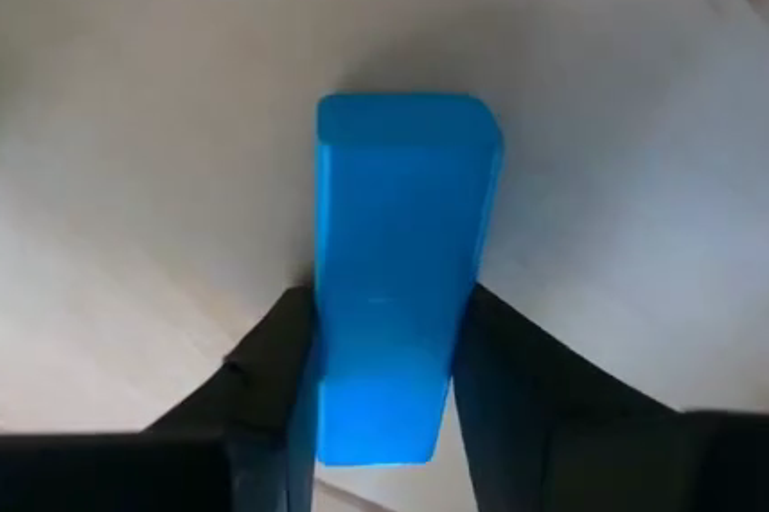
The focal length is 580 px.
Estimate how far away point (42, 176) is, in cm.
9.7
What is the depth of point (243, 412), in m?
0.062
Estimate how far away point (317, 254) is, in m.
0.087
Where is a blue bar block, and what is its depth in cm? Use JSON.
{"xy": [406, 144], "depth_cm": 7.7}
